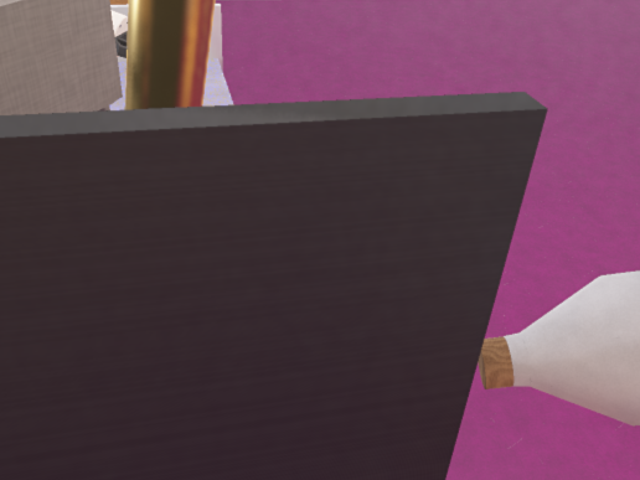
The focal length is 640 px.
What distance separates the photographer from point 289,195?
26.7 centimetres

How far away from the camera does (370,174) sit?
0.271m

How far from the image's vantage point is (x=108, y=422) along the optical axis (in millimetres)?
317

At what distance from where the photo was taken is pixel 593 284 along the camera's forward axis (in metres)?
0.381

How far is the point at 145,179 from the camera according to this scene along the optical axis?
24.7 cm

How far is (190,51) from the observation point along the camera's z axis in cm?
44.7

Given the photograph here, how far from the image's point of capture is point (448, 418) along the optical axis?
0.383m
